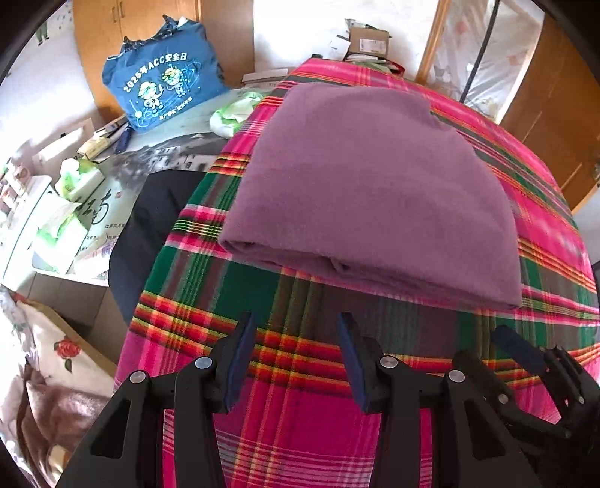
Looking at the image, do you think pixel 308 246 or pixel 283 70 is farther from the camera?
pixel 283 70

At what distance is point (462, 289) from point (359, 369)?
8.3 centimetres

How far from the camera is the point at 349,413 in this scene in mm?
112

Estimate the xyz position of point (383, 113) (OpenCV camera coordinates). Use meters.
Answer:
(0.069, -0.117, 0.153)

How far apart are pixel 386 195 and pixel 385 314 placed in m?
0.075

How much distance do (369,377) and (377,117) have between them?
172mm

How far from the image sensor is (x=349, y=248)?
0.367 feet

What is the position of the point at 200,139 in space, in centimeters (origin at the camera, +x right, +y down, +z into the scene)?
(-20.4, -24.3, 40.0)

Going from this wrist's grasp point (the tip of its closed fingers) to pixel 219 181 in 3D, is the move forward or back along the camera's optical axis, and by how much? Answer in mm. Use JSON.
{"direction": "forward", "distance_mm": 53}

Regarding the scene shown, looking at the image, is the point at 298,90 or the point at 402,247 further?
the point at 298,90

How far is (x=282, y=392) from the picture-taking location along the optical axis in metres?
0.117

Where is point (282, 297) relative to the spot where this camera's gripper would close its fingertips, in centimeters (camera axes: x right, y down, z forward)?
(-1.0, -1.0, 1.2)

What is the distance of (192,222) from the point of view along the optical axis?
16.5cm

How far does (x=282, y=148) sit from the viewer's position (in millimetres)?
128

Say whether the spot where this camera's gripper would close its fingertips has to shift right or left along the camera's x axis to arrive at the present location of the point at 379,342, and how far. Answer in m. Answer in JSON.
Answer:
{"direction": "right", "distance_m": 0.051}

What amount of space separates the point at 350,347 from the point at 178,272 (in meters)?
0.122

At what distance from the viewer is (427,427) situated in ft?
0.344

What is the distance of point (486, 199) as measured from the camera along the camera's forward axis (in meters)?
0.133

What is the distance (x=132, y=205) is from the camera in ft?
1.051

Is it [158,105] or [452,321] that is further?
[158,105]

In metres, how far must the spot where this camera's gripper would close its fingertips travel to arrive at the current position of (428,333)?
0.091

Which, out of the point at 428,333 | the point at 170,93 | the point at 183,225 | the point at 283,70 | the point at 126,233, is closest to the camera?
the point at 428,333

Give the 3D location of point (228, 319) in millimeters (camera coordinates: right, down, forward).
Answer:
(-43, 38, 134)

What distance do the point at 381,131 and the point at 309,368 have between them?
16.5 cm

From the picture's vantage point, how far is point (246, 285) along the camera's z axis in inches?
5.70

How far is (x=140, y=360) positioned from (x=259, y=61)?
5.105 ft

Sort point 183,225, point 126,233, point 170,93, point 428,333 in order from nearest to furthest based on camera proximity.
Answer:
point 428,333
point 183,225
point 126,233
point 170,93
